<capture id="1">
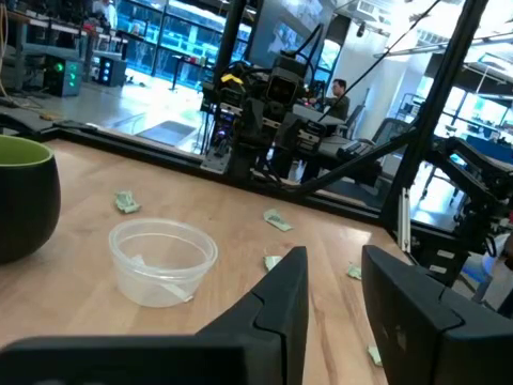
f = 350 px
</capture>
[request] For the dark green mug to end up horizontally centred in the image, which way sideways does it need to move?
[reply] right
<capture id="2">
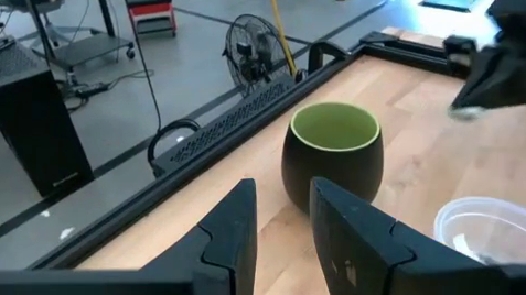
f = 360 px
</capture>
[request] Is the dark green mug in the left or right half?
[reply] right
